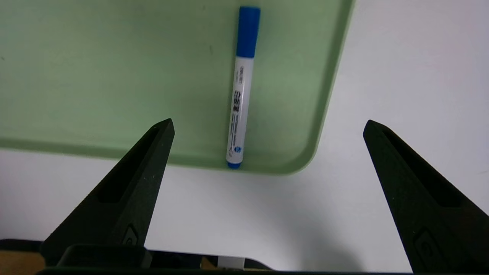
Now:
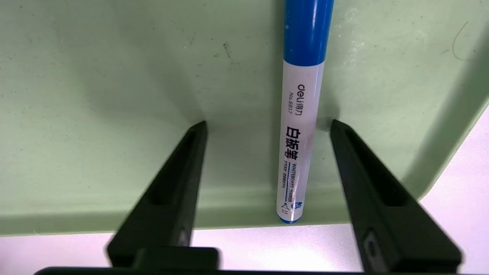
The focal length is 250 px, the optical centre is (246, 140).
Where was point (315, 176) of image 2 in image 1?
[252, 137]
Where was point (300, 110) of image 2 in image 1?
[241, 80]
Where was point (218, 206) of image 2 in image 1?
[189, 154]
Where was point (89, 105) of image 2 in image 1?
[131, 67]
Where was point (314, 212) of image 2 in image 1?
[250, 165]
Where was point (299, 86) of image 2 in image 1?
[241, 67]
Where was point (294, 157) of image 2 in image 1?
[237, 110]
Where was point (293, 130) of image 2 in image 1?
[237, 92]
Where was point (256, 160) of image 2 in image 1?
[217, 119]
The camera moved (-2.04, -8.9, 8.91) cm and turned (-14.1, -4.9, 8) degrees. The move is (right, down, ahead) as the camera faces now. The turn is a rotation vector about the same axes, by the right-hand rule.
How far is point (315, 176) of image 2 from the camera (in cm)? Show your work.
Match in image 1: (252, 137)
Lens distortion: small
Corrected for the turn = (252, 137) rotated by (14.1, 4.9, -8) degrees = (269, 72)
Shift in y = 72 - 176 = -104 px
Pixels from centre = 72 - 140 = -68 px
Depth = (focal length · move down - pixels from centre · move ahead) / shift = (250 · (-8.9) - (-68) · 8.91) / (-104) = (-2225 - (-605.88)) / (-104) = -1619.12 / (-104) = 15.6 cm
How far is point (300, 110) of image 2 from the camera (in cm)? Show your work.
Match in image 1: (241, 80)
Lens distortion: small
Corrected for the turn = (241, 80) rotated by (14.1, 4.9, -8) degrees = (249, 9)
Shift in y = 9 - 110 = -101 px
Pixels from centre = 9 - 140 = -131 px
Depth = (focal length · move down - pixels from centre · move ahead) / shift = (250 · (-8.9) - (-131) · 8.91) / (-101) = (-2225 - (-1167.21)) / (-101) = -1057.79 / (-101) = 10.5 cm
